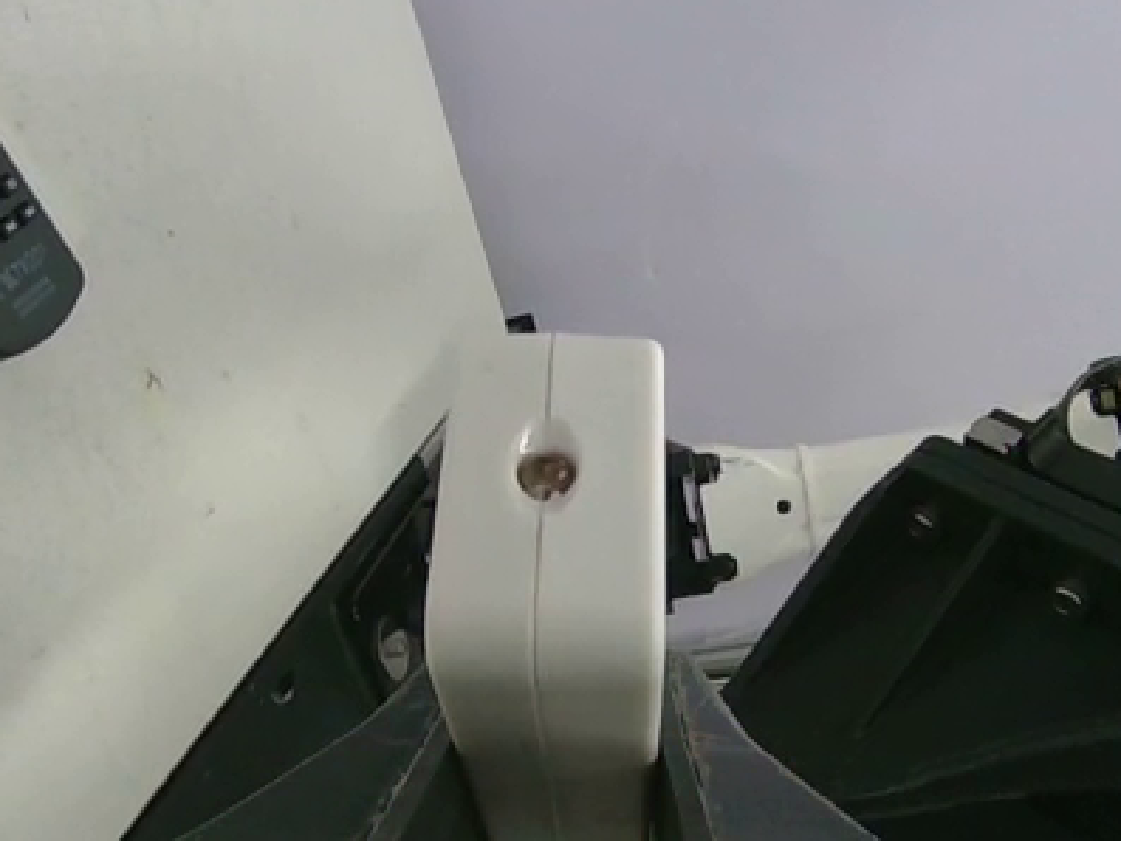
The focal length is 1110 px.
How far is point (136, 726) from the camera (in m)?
0.336
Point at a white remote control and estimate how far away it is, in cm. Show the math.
Position in the image: (546, 667)
Edges: (427, 661), (662, 661)
Span in pixels = 662 - 427 = 235 px
Real span ~ 2.0 cm
Distance = focal length * real span / span in pixels = 1110 * 2.0 / 235 = 9.4 cm
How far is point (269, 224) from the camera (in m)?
0.470
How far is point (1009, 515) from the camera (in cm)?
19.3
